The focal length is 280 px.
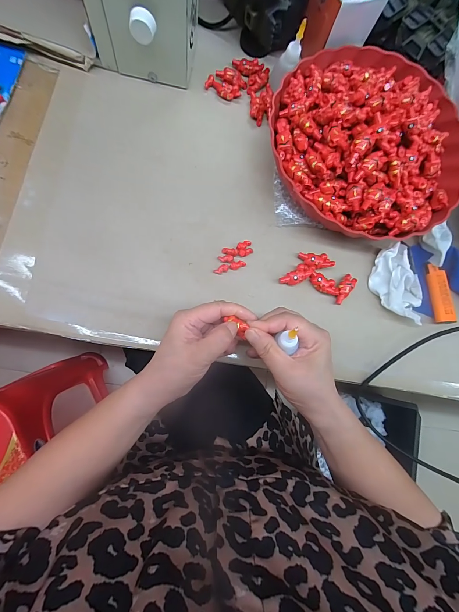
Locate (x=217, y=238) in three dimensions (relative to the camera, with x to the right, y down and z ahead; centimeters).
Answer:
(-1.4, -8.1, 33.6)

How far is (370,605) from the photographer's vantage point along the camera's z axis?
16.9cm

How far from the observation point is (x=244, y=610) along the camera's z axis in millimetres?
158

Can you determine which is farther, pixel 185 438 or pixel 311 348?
pixel 185 438

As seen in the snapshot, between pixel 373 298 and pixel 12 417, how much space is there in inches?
24.72

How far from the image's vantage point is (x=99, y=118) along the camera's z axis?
346 millimetres

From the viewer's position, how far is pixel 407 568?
0.615 ft

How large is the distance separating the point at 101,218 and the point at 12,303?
0.425 ft

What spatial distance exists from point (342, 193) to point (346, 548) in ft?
1.080

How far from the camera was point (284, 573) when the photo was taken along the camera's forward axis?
0.181 m

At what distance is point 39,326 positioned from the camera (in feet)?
0.961

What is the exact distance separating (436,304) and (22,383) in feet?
2.509

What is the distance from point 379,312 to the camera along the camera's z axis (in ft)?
1.153

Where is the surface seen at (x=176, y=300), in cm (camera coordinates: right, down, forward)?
(-6.0, -0.6, 31.6)

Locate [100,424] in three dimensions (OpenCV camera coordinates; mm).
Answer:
(-120, 111, 261)

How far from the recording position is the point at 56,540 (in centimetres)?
19.9

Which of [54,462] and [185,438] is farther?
[185,438]

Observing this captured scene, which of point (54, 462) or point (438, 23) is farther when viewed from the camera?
point (438, 23)

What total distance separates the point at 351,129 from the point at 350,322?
0.221m

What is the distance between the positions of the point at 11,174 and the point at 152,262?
0.607 ft

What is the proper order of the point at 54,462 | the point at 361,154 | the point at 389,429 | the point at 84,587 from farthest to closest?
the point at 389,429 > the point at 361,154 > the point at 54,462 > the point at 84,587

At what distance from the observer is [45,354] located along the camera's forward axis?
1.101 m

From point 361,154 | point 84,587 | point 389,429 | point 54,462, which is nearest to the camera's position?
point 84,587
